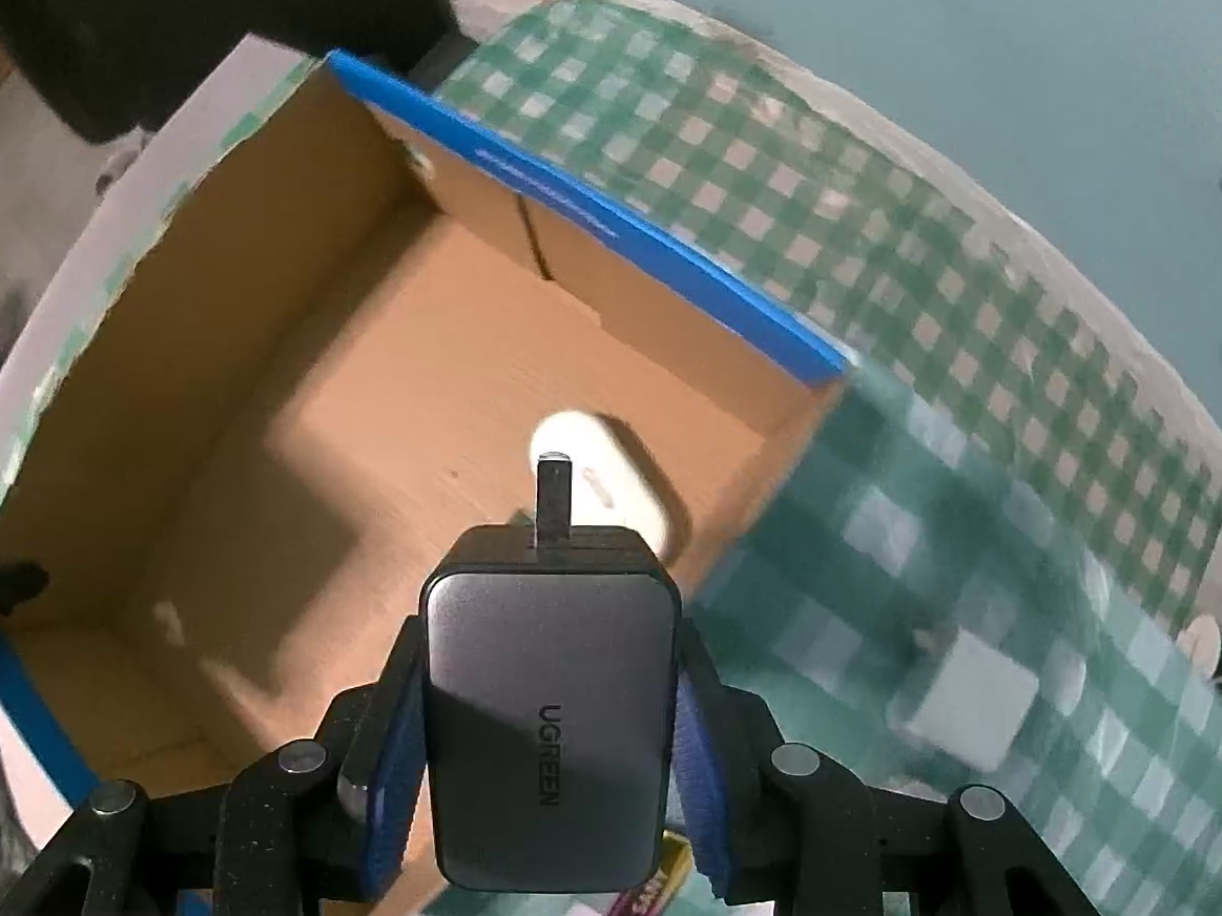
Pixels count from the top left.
Could you tell me the width of the grey UGREEN charger, in centimetres? -> 4.0 centimeters
For this photo, is the grey UGREEN charger or the cardboard box at pixel <315, 383> closer to the camera? -> the grey UGREEN charger
